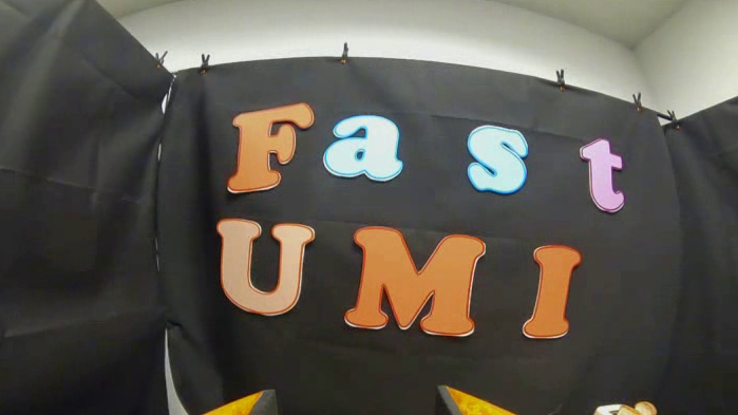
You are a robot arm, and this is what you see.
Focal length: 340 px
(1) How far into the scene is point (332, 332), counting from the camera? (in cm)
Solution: 85.7 centimeters
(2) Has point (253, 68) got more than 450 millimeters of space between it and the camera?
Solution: Yes
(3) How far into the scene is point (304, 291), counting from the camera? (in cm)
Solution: 89.1 centimeters
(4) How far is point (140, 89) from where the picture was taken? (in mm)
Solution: 896 millimeters
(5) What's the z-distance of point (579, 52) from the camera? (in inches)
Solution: 42.4 inches
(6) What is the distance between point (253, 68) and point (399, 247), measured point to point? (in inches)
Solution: 35.0 inches
